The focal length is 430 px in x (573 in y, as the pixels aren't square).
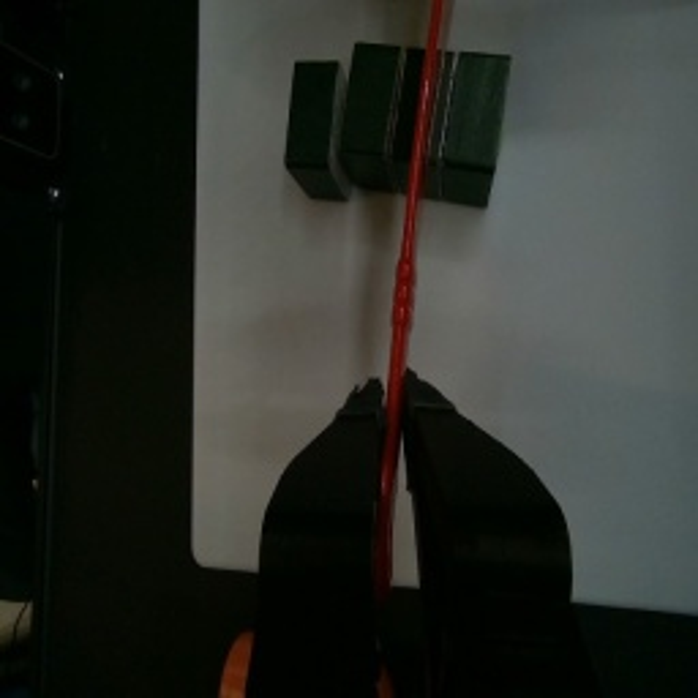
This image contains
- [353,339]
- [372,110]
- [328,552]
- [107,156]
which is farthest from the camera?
[107,156]

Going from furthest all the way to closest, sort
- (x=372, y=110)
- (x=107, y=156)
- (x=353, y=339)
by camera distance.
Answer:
(x=107, y=156) → (x=353, y=339) → (x=372, y=110)

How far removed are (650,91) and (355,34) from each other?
0.447ft

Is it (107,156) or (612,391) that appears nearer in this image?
(612,391)

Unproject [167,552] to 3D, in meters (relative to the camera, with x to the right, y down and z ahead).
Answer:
(-0.100, 0.082, 0.230)

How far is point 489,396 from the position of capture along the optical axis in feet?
0.635

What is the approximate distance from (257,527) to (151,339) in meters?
0.099

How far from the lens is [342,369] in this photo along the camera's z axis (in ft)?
0.689

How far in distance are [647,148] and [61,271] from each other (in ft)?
1.027

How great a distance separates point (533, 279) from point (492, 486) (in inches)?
5.20

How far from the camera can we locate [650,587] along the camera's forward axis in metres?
0.175

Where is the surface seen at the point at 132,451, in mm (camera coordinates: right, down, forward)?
(-123, 42, 238)

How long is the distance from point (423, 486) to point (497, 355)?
120mm

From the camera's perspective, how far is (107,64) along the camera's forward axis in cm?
25.3

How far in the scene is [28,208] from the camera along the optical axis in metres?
0.256

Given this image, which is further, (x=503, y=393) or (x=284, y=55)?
(x=284, y=55)

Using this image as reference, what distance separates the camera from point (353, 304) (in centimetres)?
21.0

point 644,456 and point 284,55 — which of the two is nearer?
point 644,456

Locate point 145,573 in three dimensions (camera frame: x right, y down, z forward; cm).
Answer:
(-11.3, 9.2, 23.3)

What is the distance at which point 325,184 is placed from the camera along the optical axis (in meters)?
0.195

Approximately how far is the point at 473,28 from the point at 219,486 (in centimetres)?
21.3

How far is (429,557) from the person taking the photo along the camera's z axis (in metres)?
0.105

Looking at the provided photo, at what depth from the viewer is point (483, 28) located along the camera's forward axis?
0.658 ft
